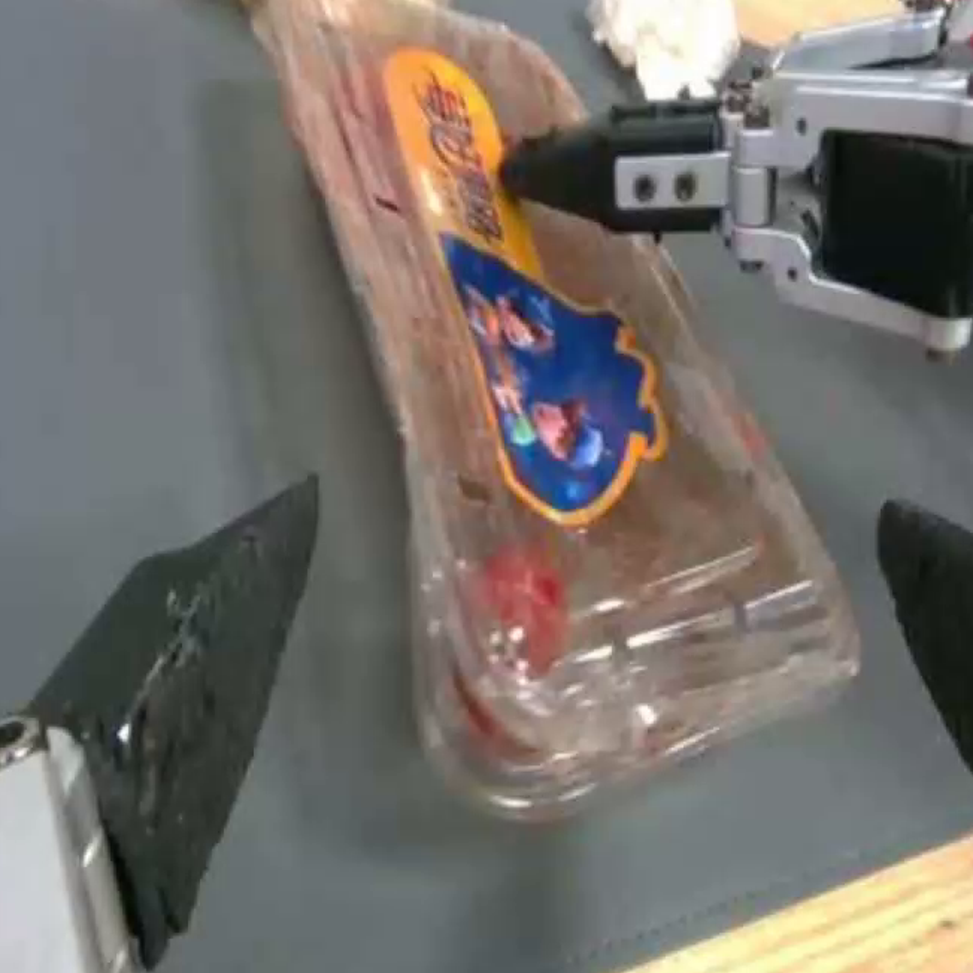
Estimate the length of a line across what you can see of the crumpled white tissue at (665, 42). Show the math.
True size ≈ 7.1 cm
Edges: (597, 42), (740, 42)
Size in pixels = 740 - 597 = 143 px
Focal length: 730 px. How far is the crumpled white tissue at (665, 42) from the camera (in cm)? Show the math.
Distance = focal length · true size / size in pixels = 730 · 7.1 / 143 = 36.2 cm
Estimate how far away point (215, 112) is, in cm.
22.5
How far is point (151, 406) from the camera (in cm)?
16.3
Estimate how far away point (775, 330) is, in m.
0.291
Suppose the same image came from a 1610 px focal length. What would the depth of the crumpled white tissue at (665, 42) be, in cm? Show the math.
Distance = focal length · true size / size in pixels = 1610 · 7.1 / 143 = 79.9 cm
